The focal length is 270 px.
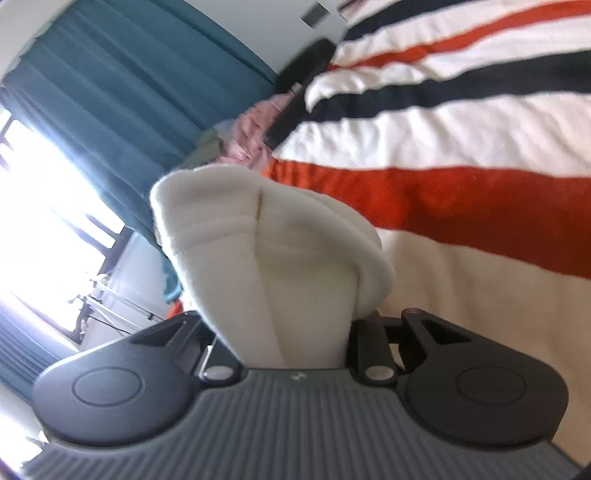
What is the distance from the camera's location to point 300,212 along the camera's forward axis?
77 millimetres

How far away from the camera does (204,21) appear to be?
4.877 ft

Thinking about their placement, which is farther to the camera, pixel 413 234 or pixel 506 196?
pixel 413 234

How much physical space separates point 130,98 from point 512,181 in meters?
1.86

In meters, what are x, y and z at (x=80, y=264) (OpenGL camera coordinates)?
(-1.523, -0.263, -1.457)

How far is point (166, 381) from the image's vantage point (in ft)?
0.16

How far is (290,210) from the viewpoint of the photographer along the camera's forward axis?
0.252ft

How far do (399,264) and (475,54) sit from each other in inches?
14.61

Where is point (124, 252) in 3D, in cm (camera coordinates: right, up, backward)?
(-108.8, -15.7, -146.1)

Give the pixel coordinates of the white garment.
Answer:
(266, 236)

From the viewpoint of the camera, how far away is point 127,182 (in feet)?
4.55

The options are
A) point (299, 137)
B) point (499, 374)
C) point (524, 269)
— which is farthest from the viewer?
point (299, 137)

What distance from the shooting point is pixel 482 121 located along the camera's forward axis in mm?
245

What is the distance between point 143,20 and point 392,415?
222.6 centimetres

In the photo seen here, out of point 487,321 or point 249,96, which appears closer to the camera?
point 487,321

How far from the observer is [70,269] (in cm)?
141.9

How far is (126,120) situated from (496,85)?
1777mm

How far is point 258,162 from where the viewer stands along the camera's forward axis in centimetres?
118.6
